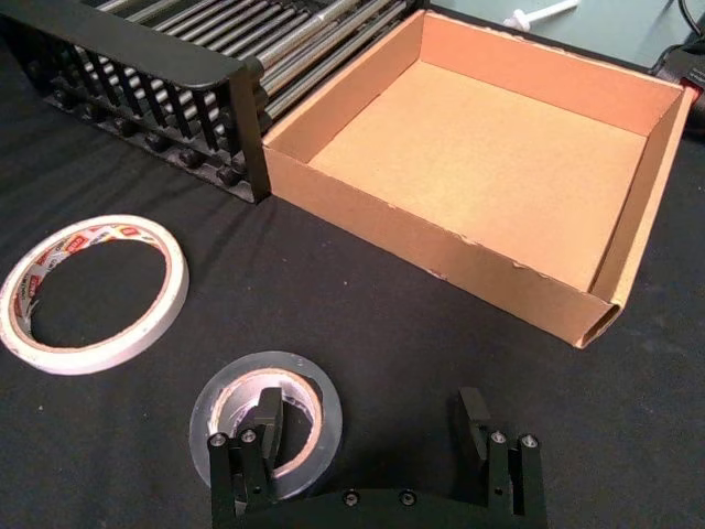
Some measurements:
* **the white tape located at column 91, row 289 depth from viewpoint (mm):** 231
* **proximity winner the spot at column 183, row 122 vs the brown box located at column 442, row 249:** brown box located at column 442, row 249
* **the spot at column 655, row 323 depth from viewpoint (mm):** 220
